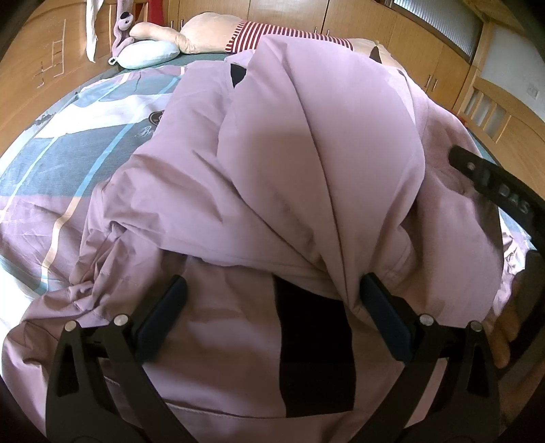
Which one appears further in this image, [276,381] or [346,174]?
[346,174]

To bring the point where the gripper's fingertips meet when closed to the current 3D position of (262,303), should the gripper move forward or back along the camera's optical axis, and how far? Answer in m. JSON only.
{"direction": "back", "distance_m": 0.022}

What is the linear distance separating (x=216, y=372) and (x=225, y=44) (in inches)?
38.05

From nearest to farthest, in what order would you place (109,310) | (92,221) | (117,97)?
(109,310) → (92,221) → (117,97)

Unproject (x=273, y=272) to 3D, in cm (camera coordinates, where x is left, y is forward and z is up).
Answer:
(0.0, 11.2, -2.9)

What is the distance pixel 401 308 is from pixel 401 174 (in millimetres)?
78

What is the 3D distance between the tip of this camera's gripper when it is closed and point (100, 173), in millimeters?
228

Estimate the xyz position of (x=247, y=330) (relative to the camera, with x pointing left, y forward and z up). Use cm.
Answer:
(1.3, 9.7, -5.7)

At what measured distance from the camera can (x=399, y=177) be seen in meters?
0.108

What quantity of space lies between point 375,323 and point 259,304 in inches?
2.46

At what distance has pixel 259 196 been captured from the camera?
11.0cm

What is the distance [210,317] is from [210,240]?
0.135 ft

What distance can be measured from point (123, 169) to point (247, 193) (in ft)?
0.297

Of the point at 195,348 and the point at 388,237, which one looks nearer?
the point at 195,348

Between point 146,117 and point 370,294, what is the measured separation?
0.363 metres

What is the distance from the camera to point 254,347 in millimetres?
92

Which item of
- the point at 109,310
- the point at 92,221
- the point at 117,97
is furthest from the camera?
the point at 117,97

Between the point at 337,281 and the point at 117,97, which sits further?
the point at 117,97

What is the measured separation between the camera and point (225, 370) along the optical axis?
8.0 centimetres

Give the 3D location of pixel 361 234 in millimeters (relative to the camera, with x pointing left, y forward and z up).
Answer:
(-47, 105, -8)

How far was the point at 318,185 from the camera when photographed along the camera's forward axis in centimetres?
10.5

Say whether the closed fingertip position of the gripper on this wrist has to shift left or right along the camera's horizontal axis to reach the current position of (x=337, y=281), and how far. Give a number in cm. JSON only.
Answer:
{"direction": "right", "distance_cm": 3.4}

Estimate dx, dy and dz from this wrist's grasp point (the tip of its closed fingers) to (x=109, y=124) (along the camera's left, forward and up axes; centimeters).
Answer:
(27.9, 11.8, 19.6)

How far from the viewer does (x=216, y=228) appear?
0.355 feet

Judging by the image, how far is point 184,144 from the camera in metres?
0.121

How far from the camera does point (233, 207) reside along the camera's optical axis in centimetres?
11.1

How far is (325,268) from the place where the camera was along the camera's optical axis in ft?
0.360
